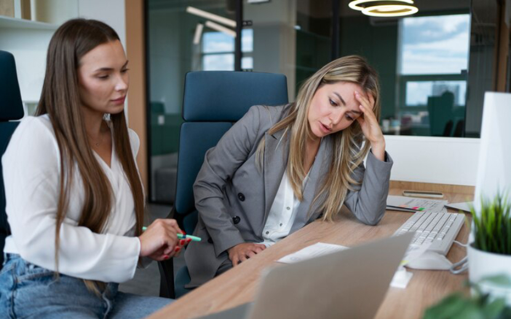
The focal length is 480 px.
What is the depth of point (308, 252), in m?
1.14
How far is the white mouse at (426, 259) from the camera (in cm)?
104.8
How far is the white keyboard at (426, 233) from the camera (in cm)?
137.3
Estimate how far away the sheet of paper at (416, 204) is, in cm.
179.5
